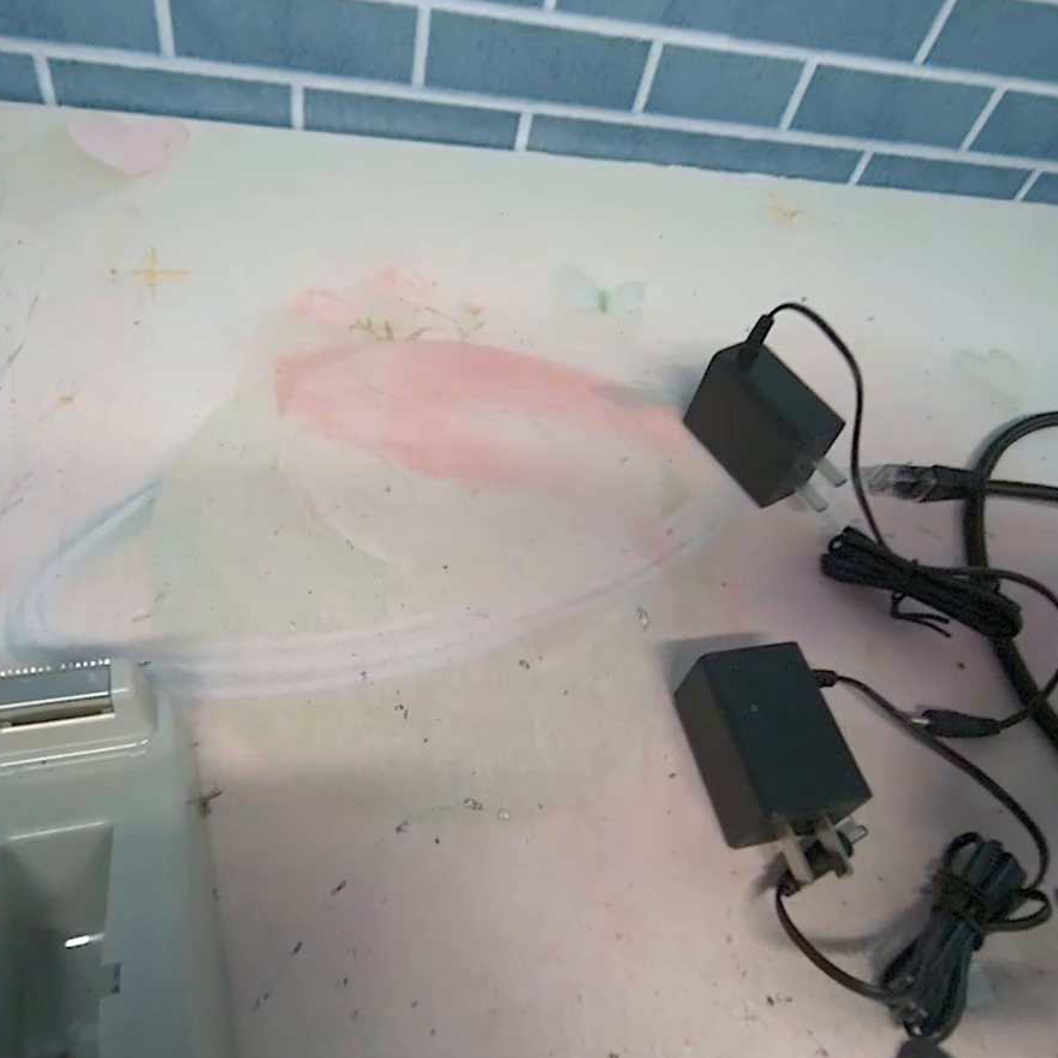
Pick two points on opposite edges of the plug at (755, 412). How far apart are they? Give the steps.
Actual span: about 5.7 cm
Opposite edges: (711, 359), (810, 478)
Span in the image = sqrt((810 - 711)^2 + (478 - 359)^2) = 155 px
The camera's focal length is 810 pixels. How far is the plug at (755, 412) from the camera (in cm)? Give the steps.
Distance from the camera = focal length * actual span / span in the image = 810 * 5.7 / 155 = 29.8 cm
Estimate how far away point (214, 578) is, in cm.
25.9
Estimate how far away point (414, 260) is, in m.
0.367
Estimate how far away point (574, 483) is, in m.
0.307
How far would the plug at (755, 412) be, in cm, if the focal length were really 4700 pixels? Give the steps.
Distance from the camera = focal length * actual span / span in the image = 4700 * 5.7 / 155 = 172.8 cm
